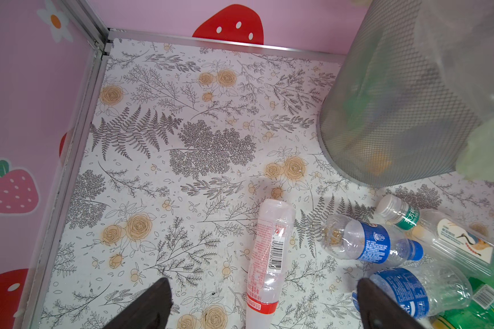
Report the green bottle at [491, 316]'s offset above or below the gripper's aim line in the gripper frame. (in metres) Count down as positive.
+0.197

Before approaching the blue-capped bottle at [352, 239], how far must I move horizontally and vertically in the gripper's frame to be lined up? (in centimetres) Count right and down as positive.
[+12.7, +10.8]

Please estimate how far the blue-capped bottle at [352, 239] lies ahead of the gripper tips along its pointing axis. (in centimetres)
14.6

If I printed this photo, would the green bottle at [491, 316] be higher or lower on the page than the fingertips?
lower

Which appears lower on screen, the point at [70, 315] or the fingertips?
the point at [70, 315]

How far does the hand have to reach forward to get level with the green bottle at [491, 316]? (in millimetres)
98

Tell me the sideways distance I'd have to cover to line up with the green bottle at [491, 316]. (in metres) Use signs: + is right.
+0.326

